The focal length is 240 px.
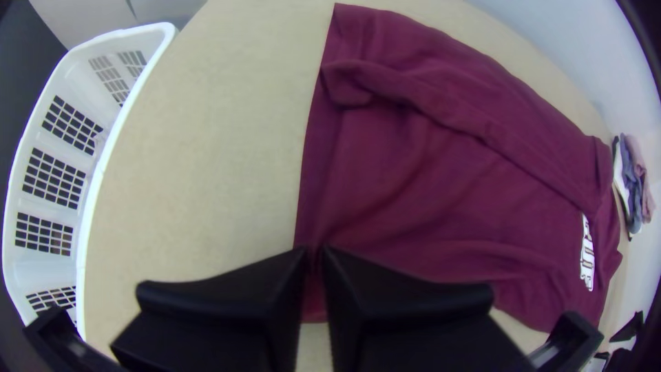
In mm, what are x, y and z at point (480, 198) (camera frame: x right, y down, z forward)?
(143, 7, 167)

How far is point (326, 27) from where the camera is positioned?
215 mm

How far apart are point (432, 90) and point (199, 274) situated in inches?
9.51

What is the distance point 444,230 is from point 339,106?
12.8cm

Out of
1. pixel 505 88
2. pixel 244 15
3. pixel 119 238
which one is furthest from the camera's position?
pixel 244 15

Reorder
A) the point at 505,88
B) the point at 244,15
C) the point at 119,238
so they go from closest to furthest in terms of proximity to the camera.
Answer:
the point at 119,238, the point at 505,88, the point at 244,15

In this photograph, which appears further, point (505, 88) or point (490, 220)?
point (505, 88)

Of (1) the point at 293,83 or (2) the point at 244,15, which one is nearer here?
(1) the point at 293,83

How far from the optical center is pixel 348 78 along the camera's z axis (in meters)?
0.180

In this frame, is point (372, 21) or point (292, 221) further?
point (372, 21)

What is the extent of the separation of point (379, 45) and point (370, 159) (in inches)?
4.70

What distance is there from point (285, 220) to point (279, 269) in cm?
9.6

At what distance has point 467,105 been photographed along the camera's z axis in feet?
0.582

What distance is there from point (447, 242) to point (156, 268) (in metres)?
0.230

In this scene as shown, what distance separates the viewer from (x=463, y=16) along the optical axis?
24.4 cm

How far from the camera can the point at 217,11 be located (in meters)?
0.225

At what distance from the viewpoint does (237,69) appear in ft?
0.650

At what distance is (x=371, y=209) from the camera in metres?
0.161

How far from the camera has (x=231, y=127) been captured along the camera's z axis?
0.601ft

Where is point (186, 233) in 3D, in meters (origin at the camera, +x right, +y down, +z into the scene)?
(-0.098, 0.033, 0.162)

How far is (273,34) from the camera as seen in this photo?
0.211 metres

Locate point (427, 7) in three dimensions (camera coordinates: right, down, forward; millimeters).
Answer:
(165, -266, 239)

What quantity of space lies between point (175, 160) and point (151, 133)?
0.046 meters
